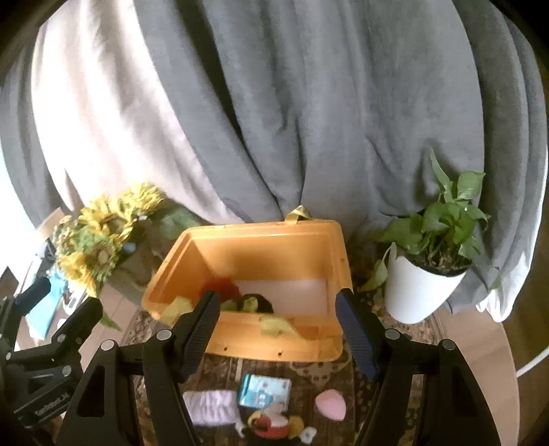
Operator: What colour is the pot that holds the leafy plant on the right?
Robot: White
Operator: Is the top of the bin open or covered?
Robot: The top of the bin is open.
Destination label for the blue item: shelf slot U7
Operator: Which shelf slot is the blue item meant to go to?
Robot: Shelf slot U7
Operator: Need depth of the grey curtain located at (308, 103) from the camera. (in m) Round it.
Robot: 0.23 metres
Operator: i need the depth for the orange bin located at (275, 343)
(in m) Round it.
Robot: 0.28 metres
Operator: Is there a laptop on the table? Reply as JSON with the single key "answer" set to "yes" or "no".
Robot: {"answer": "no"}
